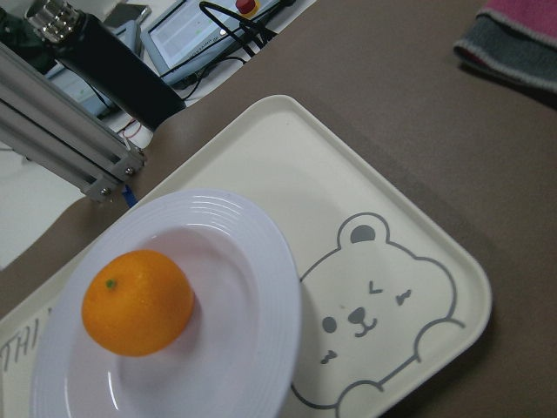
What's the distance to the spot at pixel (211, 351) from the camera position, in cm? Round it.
Around 28 cm.
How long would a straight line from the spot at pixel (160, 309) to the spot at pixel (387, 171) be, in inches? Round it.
I get 7 in.
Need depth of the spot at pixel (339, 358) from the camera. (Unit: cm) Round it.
Roughly 24 cm from the viewpoint.
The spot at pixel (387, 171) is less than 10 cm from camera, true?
no
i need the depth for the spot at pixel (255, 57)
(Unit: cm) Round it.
The camera is 43 cm from the spot at pixel (255, 57).
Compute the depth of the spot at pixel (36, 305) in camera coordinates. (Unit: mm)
388 mm or so.
